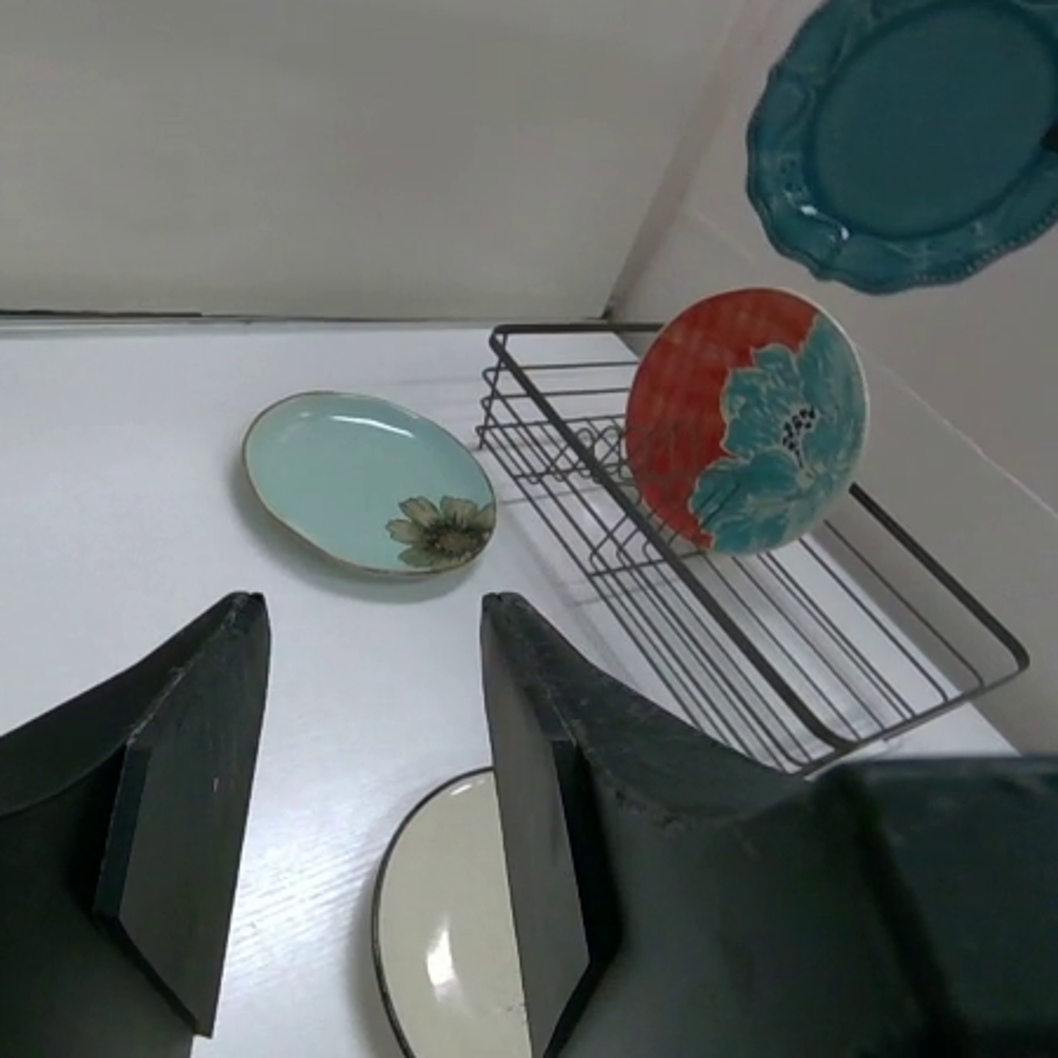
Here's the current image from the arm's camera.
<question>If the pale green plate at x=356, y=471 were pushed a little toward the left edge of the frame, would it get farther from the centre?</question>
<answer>yes</answer>
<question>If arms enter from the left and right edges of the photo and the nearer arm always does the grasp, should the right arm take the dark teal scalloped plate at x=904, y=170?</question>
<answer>yes</answer>
